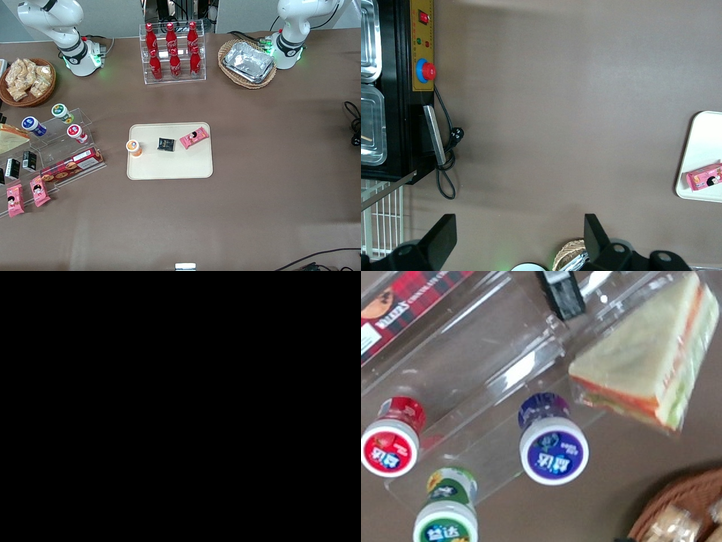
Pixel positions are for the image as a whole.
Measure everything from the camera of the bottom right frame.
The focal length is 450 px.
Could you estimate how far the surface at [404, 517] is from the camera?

Around 64.3 cm.

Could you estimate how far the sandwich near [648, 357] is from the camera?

Around 34.8 cm.

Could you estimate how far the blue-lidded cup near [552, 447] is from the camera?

Around 35.9 cm.

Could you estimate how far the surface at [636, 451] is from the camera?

Around 64.1 cm.

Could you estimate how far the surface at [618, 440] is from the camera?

Around 63.1 cm.

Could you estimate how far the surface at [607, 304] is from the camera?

Around 55.5 cm.

